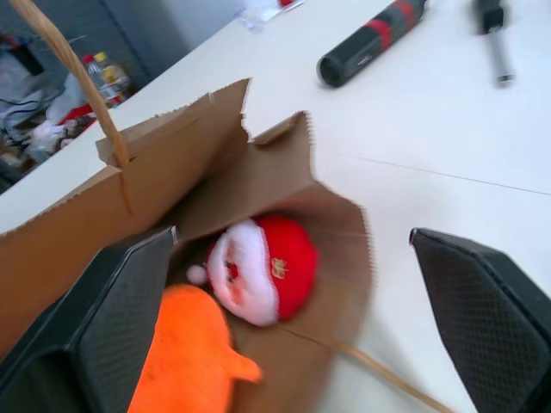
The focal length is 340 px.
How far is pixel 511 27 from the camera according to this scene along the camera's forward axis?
350 millimetres

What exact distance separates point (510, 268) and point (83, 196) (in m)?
0.15

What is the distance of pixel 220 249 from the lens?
0.20 metres

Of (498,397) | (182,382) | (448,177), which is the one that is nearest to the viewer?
(498,397)

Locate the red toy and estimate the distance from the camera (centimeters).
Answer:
(263,269), 18.5 centimeters

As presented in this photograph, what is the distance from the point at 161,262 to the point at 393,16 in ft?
1.43

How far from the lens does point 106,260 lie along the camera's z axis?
7.1 centimetres

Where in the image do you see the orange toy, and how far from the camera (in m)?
(186,362), 0.155 m

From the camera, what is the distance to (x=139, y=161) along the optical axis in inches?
6.36

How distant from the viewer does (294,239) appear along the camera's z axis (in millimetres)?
194

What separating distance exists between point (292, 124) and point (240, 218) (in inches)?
2.32

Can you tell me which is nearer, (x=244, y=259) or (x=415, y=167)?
(x=244, y=259)

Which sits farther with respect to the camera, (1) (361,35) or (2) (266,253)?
(1) (361,35)

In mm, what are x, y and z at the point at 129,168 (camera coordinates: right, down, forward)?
(-66, -18, 158)

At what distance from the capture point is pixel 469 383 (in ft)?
0.24

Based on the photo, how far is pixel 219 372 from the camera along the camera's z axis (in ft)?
0.51

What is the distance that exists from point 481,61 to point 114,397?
399 mm

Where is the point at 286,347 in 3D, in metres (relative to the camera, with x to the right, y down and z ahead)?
(0.008, 0.079, 0.189)

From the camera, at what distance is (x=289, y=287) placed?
18.8 centimetres
